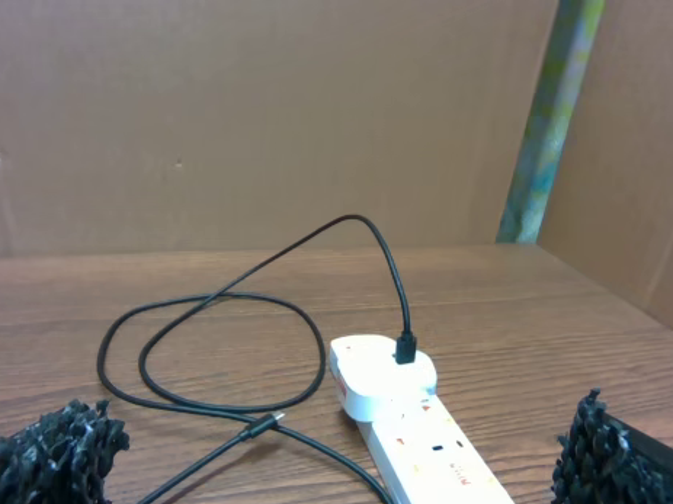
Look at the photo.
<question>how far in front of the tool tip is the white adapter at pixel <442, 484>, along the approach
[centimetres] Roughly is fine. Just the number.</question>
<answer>13</answer>
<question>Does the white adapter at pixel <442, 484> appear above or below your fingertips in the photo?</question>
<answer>below</answer>
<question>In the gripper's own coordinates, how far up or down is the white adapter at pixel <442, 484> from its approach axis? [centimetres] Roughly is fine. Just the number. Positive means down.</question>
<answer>17</answer>
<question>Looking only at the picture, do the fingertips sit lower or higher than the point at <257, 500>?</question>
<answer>higher</answer>
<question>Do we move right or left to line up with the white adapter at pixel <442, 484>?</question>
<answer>right</answer>
